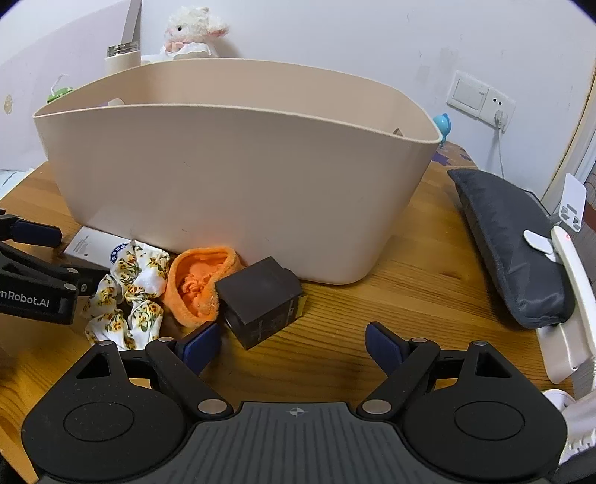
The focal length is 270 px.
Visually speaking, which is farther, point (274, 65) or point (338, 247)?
point (274, 65)

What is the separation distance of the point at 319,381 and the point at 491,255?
19.6 centimetres

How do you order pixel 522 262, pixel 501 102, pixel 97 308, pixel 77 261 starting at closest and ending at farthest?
pixel 97 308
pixel 77 261
pixel 522 262
pixel 501 102

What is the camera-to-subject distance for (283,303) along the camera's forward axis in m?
0.148

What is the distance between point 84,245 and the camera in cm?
17.3

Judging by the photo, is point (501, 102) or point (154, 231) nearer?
point (154, 231)

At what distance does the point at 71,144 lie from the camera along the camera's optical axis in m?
0.122

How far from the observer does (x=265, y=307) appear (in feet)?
0.472

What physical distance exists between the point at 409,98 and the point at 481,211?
5.69 inches

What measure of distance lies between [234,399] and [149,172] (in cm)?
13.2

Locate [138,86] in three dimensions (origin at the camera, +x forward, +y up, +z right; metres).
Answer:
(0.240, 0.204, -0.184)

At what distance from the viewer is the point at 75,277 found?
0.400 feet

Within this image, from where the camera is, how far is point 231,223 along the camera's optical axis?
152mm

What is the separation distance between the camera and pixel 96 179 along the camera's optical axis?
0.469 feet

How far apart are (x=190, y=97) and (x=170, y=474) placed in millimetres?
354

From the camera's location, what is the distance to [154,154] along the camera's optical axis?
122mm

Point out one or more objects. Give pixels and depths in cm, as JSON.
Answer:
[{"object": "small dark brown box", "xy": [260, 302], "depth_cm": 14.6}, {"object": "dark grey padded pouch", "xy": [510, 238], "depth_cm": 20.7}]

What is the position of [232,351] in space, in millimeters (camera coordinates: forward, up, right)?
(156, -53, -37)
